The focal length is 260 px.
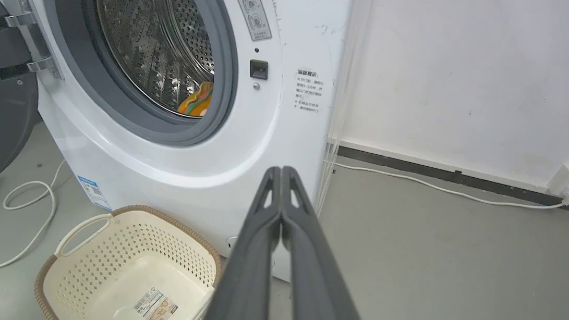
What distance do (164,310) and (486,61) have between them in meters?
0.958

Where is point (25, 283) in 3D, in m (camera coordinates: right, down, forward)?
(-0.623, 0.297, 0.556)

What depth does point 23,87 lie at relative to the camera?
0.438m

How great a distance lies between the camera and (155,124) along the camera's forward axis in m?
0.497

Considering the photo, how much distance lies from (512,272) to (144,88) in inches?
39.20

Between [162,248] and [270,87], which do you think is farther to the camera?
[162,248]

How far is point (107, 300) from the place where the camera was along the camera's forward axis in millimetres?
527

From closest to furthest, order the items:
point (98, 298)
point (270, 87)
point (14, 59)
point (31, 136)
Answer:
point (270, 87) → point (14, 59) → point (98, 298) → point (31, 136)

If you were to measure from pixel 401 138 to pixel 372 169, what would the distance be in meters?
0.142

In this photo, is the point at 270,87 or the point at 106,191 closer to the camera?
the point at 270,87

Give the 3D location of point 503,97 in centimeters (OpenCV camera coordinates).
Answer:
(56.7, -16.2, 68.2)

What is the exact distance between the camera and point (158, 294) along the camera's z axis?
54.6 cm

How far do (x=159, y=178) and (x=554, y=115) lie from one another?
970mm

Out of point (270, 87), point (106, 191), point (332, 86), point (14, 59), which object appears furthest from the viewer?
point (106, 191)

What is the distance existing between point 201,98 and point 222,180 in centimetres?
24.2

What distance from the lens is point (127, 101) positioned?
20.35 inches

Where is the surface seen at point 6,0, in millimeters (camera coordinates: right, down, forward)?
(-462, -266, 406)

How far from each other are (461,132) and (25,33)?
1018 millimetres

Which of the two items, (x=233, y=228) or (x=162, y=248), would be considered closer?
(x=233, y=228)

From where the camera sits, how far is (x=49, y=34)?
435 mm

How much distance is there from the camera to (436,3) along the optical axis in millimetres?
631

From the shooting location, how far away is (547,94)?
2.114 ft

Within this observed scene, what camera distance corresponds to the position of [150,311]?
514mm
